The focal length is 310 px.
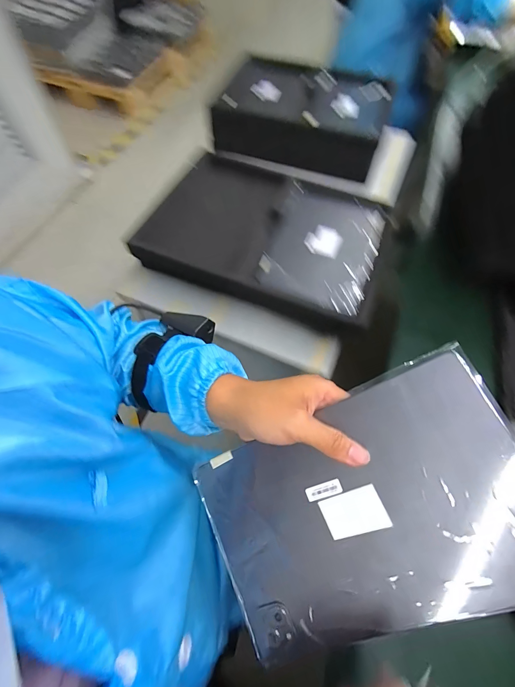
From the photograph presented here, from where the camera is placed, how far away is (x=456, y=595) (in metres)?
0.218

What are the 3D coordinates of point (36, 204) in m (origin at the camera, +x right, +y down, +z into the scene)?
(-0.930, -0.585, 1.297)

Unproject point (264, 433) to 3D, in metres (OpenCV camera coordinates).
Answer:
(0.006, 0.073, 0.250)

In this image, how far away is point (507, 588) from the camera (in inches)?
8.16

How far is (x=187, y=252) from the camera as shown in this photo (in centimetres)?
52.4

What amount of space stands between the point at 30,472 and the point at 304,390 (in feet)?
0.646

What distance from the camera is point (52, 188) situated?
131.5 cm

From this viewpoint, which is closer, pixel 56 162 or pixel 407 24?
pixel 407 24

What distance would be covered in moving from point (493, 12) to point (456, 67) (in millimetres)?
156

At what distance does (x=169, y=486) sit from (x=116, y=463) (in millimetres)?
70

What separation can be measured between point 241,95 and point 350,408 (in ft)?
2.873

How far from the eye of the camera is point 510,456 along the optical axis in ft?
0.730

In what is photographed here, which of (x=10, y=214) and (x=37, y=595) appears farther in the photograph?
(x=10, y=214)

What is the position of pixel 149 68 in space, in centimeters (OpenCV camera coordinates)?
(-61.7, -157.2, 176.3)

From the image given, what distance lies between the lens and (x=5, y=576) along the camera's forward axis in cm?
16.4

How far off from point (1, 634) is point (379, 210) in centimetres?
70.5

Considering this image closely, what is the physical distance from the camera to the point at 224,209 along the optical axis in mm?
583

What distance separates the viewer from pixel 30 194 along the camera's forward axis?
1.274 meters

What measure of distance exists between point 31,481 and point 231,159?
2.332 feet

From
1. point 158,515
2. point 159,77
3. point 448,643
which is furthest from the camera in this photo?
point 159,77

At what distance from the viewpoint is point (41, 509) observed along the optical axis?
0.593 feet

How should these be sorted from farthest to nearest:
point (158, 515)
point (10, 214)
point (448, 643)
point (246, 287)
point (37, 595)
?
1. point (10, 214)
2. point (246, 287)
3. point (448, 643)
4. point (158, 515)
5. point (37, 595)

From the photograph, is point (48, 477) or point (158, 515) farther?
point (158, 515)
